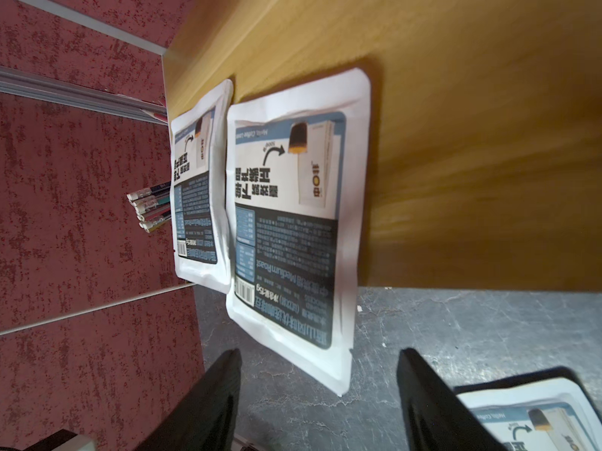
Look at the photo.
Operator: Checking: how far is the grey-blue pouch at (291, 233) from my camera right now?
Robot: 4.8 inches
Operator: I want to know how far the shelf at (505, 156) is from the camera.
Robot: 2.7 inches
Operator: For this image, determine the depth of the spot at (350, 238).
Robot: 4.1 inches
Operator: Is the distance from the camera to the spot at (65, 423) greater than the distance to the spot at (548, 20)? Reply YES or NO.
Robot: YES
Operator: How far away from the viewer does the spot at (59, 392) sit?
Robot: 19.7 inches
